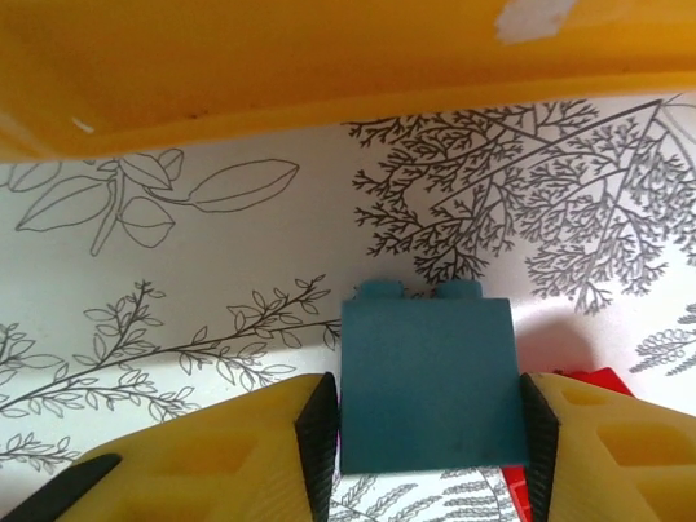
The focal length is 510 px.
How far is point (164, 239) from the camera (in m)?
0.093
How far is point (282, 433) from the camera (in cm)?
6.8
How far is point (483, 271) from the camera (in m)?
0.106
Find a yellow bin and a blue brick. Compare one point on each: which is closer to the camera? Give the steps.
Yellow bin: at (390, 7), depth ≈ 4.8 cm
Blue brick: at (427, 368), depth ≈ 8.7 cm
Comparison: 4.8 < 8.7
Closer to the camera: yellow bin
